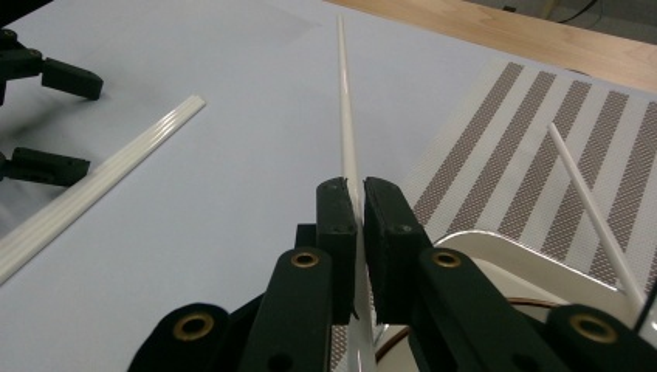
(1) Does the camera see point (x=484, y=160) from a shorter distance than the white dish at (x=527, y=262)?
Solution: No.
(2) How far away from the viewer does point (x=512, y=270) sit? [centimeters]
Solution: It's about 16.6 cm away.
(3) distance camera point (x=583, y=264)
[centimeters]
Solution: About 16.9 cm.
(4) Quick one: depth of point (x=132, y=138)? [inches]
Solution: It's roughly 10.2 in from the lens.
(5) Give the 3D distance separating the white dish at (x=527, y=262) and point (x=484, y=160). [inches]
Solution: Somewhere around 2.9 in.
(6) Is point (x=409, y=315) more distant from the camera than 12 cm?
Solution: No.
